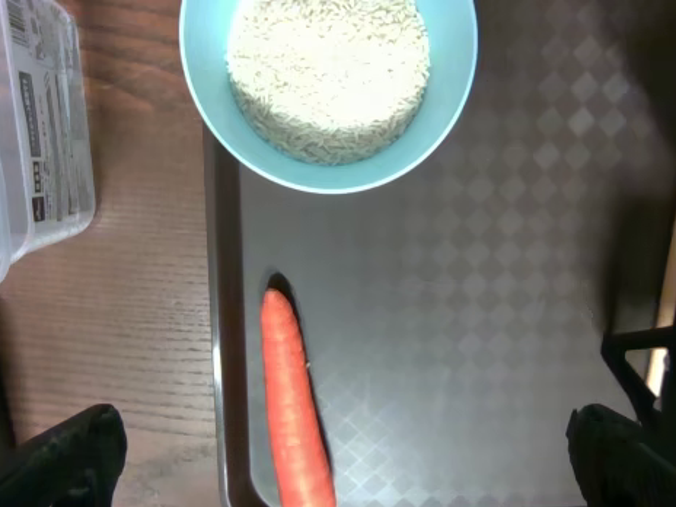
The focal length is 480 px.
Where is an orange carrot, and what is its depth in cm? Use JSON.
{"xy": [299, 458], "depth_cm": 24.9}
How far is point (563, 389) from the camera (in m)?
0.280
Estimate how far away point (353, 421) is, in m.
0.274
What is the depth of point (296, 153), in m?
0.231
